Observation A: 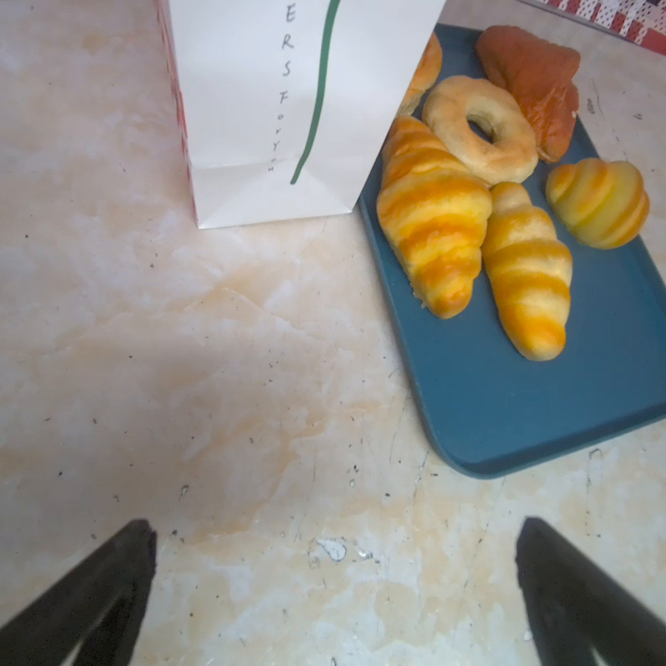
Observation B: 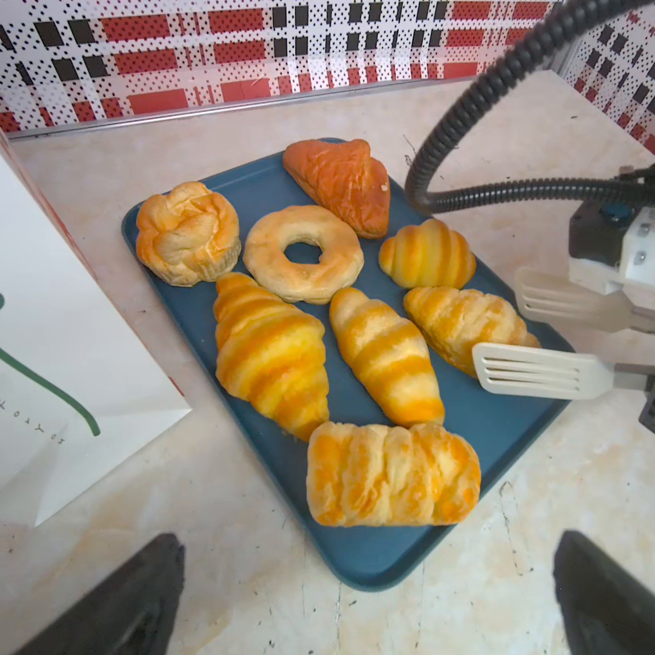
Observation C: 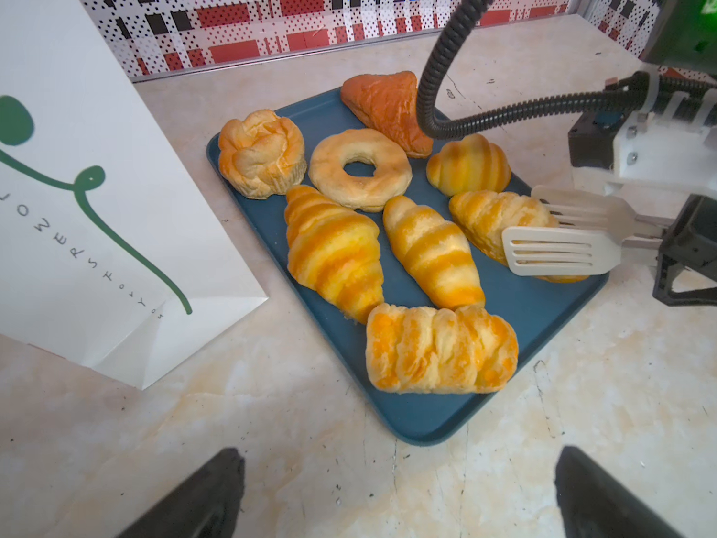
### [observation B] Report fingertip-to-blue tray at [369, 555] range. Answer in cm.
18.1

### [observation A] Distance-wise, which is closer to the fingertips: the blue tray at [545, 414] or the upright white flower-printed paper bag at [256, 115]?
upright white flower-printed paper bag

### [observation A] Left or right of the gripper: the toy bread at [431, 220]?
right

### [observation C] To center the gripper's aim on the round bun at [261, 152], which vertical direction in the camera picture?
up

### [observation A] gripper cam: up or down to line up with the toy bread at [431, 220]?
up

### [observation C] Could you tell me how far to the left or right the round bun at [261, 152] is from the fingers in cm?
12.3 left

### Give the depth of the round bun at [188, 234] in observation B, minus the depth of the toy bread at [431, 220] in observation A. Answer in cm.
6.2

